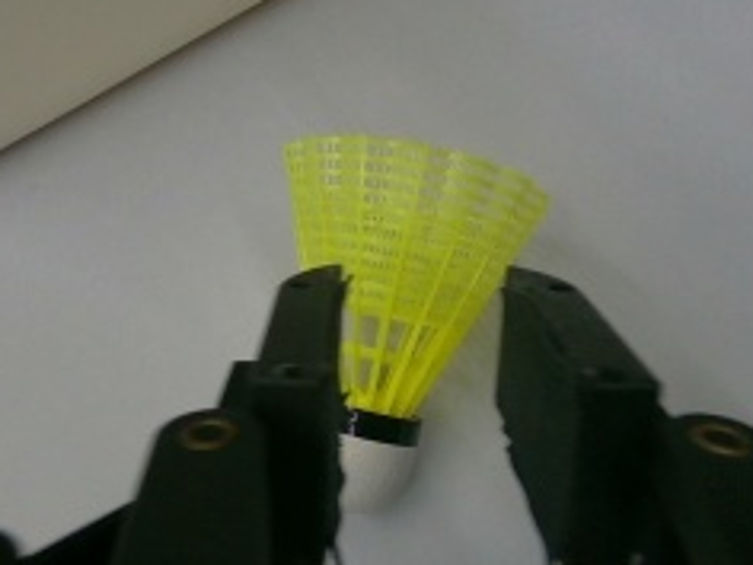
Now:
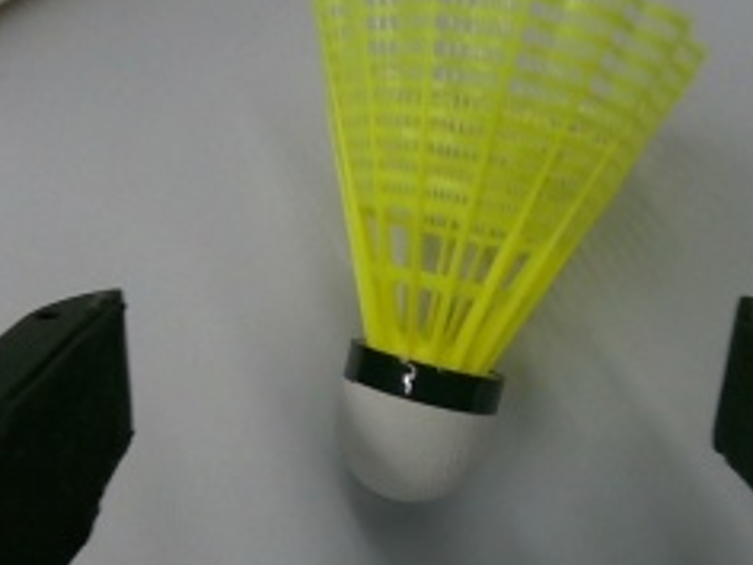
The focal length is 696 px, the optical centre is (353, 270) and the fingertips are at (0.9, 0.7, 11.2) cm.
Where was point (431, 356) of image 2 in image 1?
[368, 404]
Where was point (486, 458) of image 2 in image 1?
[414, 479]
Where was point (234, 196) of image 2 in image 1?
[223, 286]
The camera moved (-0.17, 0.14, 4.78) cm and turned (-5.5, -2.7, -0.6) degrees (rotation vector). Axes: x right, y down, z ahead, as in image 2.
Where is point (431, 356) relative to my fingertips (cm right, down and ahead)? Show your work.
Match in image 1: (368, 404)
Lens distortion: small
With the camera's turn undone = (368, 404) rotated by (5.5, 2.7, 0.6) degrees = (399, 336)
Disparity in x = 399 - 431 = -32 px
Pixels from centre = 399 - 353 = 46 px
Depth = (focal length * move right - pixels from centre * move ahead) / disparity = (696 * (-0.17) - 46 * 4.78) / (-32) = (-118.32 - 219.88) / (-32) = -338.2 / (-32) = 10.6 cm
Right of the camera = (x - centre x) * depth / focal length = (431 - 353) * 10.6 / 696 = 1.2 cm
Down from the camera = (y - centre y) * depth / focal length = (356 - 270) * 10.6 / 696 = 1.3 cm
Offset = (right, down, depth) - fingertips = (1.2, 1.3, 10.6) - (0.9, 0.7, 11.2) = (0.3, 0.6, -0.6) cm
Between the fingers? yes
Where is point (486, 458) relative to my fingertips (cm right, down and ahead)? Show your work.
Match in image 1: (414, 479)
Lens distortion: small
With the camera's turn undone = (414, 479) rotated by (5.5, 2.7, 0.6) degrees = (444, 410)
Disparity in y = 410 - 458 = -48 px
Pixels from centre = 410 - 270 = 140 px
Depth = (focal length * move down - pixels from centre * move ahead) / disparity = (696 * 0.14 - 140 * 4.78) / (-48) = (97.44 - 669.2) / (-48) = -571.76 / (-48) = 11.9 cm
Right of the camera = (x - centre x) * depth / focal length = (486 - 353) * 11.9 / 696 = 2.3 cm
Down from the camera = (y - centre y) * depth / focal length = (458 - 270) * 11.9 / 696 = 3.2 cm
Offset = (right, down, depth) - fingertips = (2.3, 3.2, 11.9) - (0.9, 0.7, 11.2) = (1.4, 2.5, 0.7) cm
Between the fingers? no
